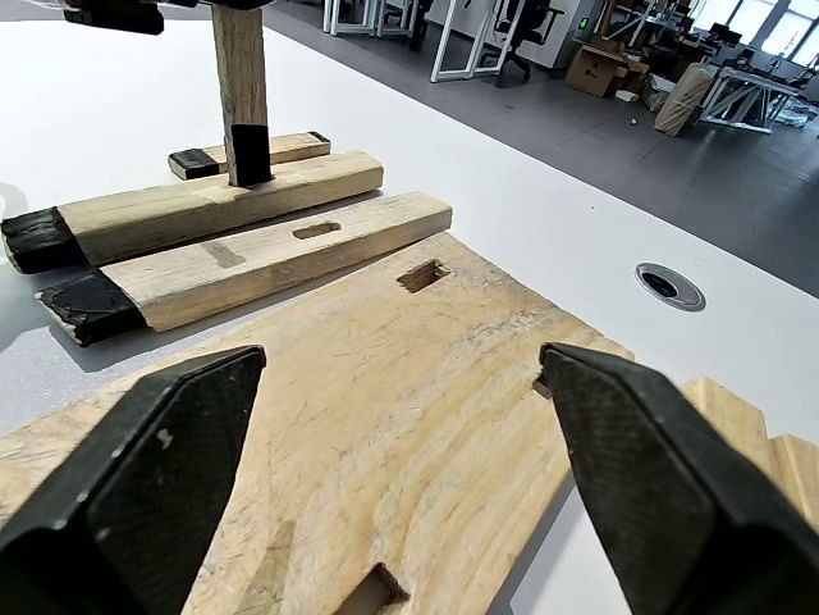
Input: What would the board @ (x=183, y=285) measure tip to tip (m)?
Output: 0.23 m
